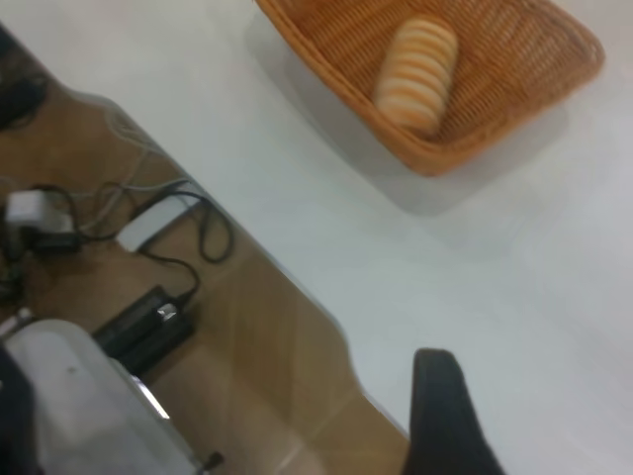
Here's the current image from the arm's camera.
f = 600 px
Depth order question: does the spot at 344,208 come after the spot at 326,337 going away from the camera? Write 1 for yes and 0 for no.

0

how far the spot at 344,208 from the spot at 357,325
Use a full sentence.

The 3D distance between the spot at 344,208 and the spot at 357,325 comes to 10.7cm.

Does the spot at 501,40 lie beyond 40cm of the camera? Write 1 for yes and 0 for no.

1

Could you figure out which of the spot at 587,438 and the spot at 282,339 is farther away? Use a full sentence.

Between the spot at 587,438 and the spot at 282,339, the more distant from the lens is the spot at 282,339.

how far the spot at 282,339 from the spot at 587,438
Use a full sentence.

The straight-line distance between the spot at 282,339 and the spot at 587,438 is 98.7cm.

